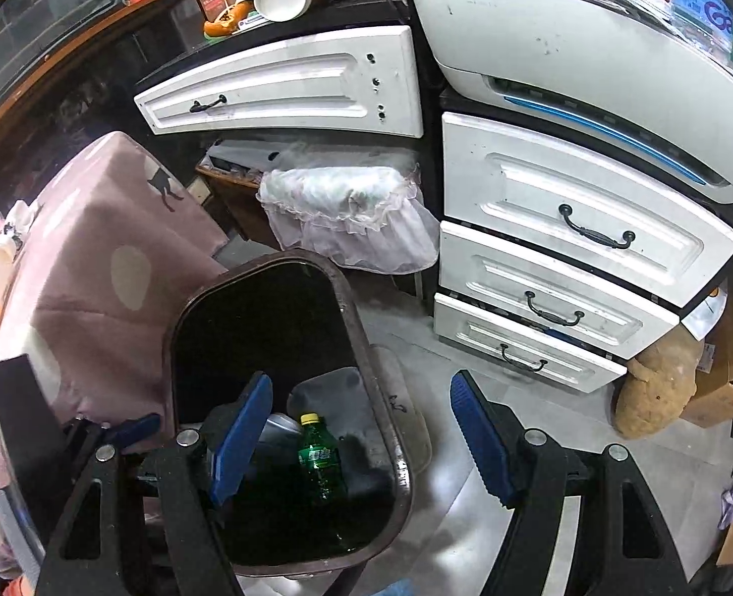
Which is at a greater distance from the camera, pixel 229,68 or pixel 101,256?
Pixel 229,68.
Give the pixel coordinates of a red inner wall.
Red inner wall not visible.
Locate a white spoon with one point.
No white spoon in this image.
Give the pixel coordinates of the bin.
357,335
What is the depth value of the pink spotted tablecloth at 100,275? No need to be exact. Say it as you would aloud.
Nineteen centimetres.
How far away does pixel 347,143 sit from the point where this was shot? No need to be exact. Say it as you would aloud.
Fifty-three centimetres.
